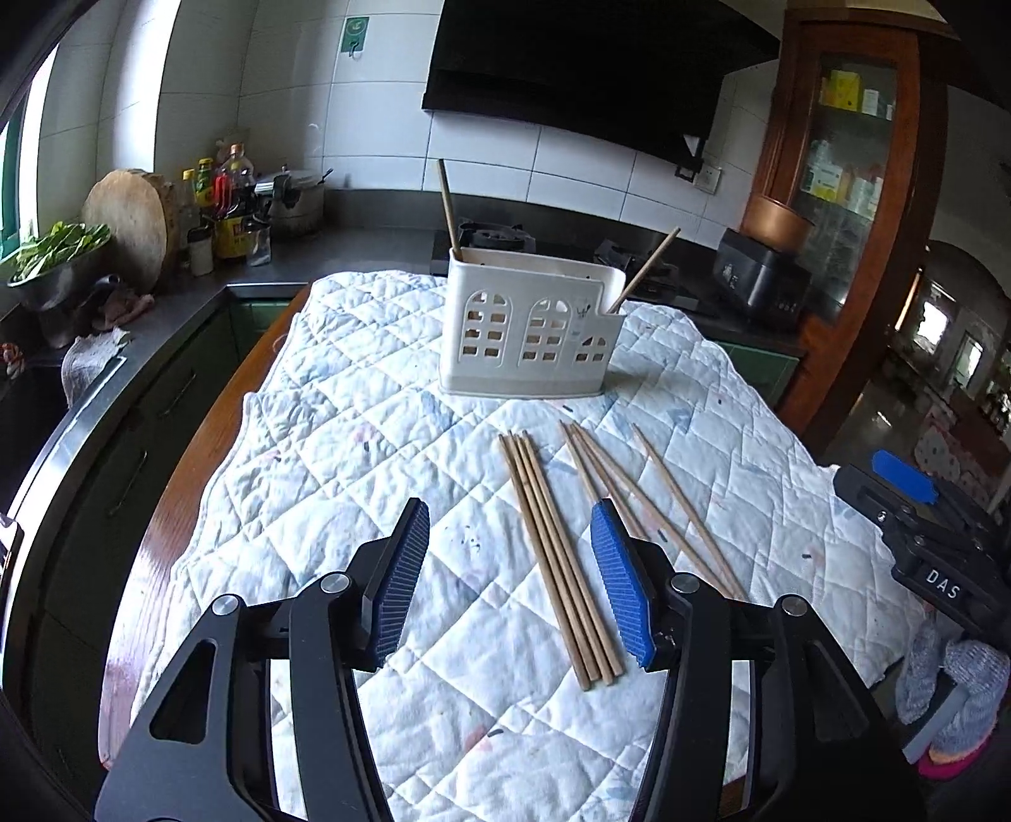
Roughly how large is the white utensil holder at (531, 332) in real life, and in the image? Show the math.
Physical size ≈ 15.7 cm
Edges: (526, 398), (539, 255)
Size in pixels = √((539 - 526)² + (398 - 255)²) = 144 px
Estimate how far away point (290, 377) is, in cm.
39.6
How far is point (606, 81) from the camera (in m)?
0.81
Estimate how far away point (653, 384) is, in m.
0.52
